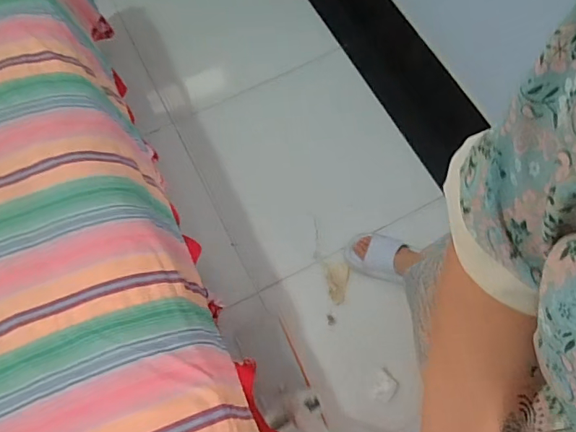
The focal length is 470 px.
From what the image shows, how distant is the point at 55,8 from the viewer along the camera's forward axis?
1.062 m

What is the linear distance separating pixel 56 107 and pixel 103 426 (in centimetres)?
59.0

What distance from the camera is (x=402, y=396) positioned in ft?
3.737

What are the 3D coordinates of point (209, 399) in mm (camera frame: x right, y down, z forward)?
(-122, 286, 727)

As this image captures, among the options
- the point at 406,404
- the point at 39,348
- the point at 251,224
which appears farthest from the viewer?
the point at 251,224

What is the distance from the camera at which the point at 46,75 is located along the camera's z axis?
3.059 ft

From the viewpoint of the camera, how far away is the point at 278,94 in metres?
1.506

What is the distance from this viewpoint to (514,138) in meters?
0.247

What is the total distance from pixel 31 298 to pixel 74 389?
0.166m

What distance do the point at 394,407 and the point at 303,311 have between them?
31.9cm

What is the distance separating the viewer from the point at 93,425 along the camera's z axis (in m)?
0.682

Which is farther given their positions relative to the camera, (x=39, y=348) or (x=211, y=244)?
(x=211, y=244)

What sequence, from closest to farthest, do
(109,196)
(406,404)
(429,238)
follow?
(109,196) < (406,404) < (429,238)

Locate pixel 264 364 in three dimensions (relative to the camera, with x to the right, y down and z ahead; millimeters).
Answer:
(-57, 370, 1165)

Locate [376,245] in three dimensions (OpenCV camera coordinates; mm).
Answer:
(240, 81, 1253)

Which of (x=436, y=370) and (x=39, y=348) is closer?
(x=436, y=370)

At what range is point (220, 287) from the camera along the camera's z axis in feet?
4.080

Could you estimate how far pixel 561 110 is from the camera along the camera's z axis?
0.740 ft

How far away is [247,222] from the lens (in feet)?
4.770

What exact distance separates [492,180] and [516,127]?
0.034 m

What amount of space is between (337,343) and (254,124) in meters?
0.726

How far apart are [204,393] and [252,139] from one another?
92.9 cm

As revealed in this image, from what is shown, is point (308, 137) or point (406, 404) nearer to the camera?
point (406, 404)
